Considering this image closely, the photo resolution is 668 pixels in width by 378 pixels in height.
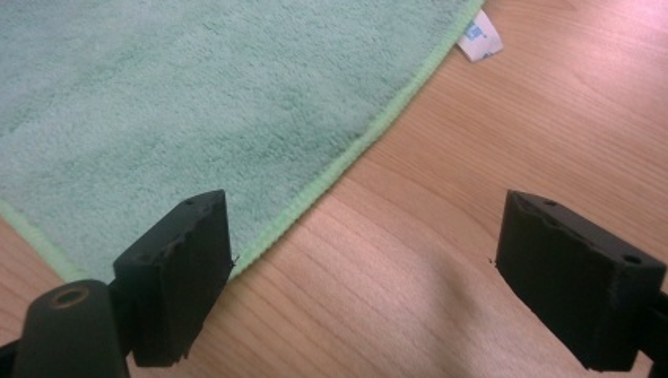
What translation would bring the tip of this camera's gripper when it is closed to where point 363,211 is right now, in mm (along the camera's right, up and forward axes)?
(3, -2, 21)

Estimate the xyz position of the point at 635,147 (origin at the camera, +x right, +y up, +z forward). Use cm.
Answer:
(12.8, 1.8, 14.4)

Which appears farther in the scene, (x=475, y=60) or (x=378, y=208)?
(x=475, y=60)

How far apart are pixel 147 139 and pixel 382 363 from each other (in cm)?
13.2

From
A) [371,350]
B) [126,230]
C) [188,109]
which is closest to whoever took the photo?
[371,350]

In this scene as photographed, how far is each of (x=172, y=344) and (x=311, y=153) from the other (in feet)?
0.314

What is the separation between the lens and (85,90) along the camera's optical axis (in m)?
0.165

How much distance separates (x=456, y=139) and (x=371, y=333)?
0.088 m

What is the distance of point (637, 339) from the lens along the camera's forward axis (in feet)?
0.202

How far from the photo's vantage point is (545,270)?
0.249 feet

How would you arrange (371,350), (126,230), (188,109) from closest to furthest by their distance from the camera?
1. (371,350)
2. (126,230)
3. (188,109)

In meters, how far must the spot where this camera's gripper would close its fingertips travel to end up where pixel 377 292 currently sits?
0.031

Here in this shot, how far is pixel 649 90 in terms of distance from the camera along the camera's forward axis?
159 millimetres

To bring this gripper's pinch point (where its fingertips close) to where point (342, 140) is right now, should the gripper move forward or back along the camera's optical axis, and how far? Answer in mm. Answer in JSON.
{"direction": "forward", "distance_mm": 36}

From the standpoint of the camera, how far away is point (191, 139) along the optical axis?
0.493 ft

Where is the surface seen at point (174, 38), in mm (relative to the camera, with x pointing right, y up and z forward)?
(-85, 80, 181)

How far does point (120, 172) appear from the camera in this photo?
14.3cm

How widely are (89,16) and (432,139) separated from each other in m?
0.200

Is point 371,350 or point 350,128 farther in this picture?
point 350,128

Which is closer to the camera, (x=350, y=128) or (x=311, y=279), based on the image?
(x=311, y=279)

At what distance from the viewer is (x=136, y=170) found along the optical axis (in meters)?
0.143

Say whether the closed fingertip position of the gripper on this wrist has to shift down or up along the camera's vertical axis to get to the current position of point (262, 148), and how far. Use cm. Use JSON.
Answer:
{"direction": "up", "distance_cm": 2.4}

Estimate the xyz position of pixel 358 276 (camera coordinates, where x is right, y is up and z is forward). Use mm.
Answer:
(9, -31, 122)

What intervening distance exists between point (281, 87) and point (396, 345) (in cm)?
12.1

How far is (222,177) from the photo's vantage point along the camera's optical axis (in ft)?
0.463

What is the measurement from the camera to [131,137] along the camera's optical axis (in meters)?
0.151

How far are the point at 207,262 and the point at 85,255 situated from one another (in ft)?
0.263
